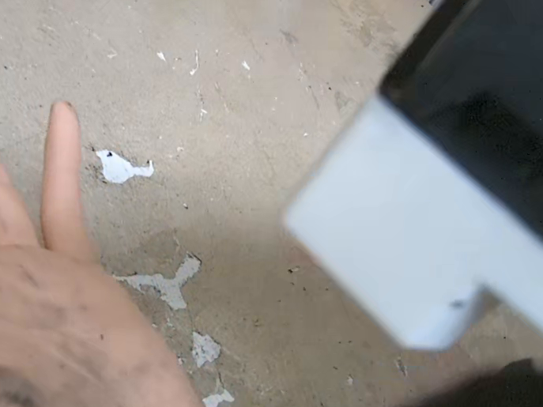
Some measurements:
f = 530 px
**does the camera sit more than 700 millimetres from the spot at (236,144)
Reply YES or NO.**
NO.

**Compute the depth of the spot at (405,265) in camera coordinates.**
Approximately 69 millimetres.

**In this picture, how far from the camera is the spot at (326,388)?**
Approximately 239 millimetres.

**If I drew a straight line from the spot at (297,52) to the spot at (130,211), how long would it be?**
Approximately 258 millimetres.

**Which is the more distant of the spot at (518,175) and the spot at (297,52)?**
The spot at (297,52).

**The spot at (405,265) is how far from the spot at (326,388)?**
Approximately 185 millimetres.

**I need the actual distance from the spot at (74,367) to the spot at (518,175), not the on-screen one.**
Approximately 93 millimetres.

**Is the spot at (74,367) further back in the scene than the spot at (130,211)? Reply YES or NO.**
NO.

